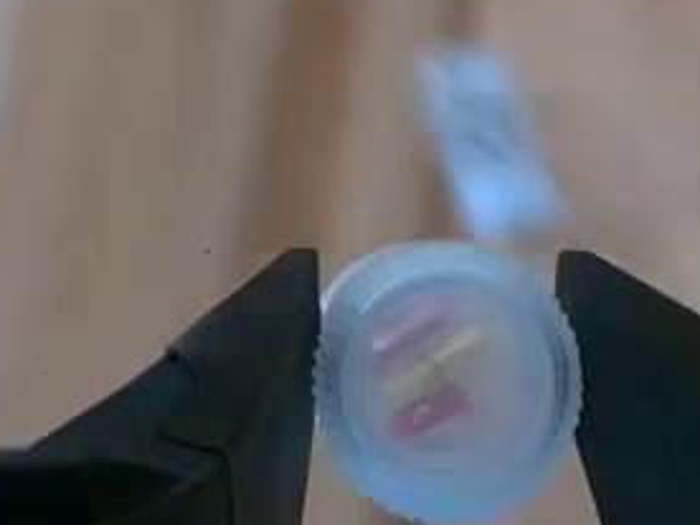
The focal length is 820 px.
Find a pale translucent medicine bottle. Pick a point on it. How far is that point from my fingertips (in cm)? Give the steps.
Where the fingertips would meet: at (454, 292), depth ≈ 11.0 cm
Pale translucent medicine bottle: at (445, 384), depth ≈ 9.1 cm
Forward = object depth − fingertip depth = 9.1 − 11.0 = -1.9 cm
Right of the fingertips ≈ -0.3 cm
Down from the fingertips ≈ 0.7 cm
Straight-line distance = √(forward² + right² + down²) = √((-1.9)² + (-0.3)² + 0.7²) = 2.0 cm
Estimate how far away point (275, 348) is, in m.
0.075
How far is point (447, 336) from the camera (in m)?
0.091
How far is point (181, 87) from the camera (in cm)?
35.1
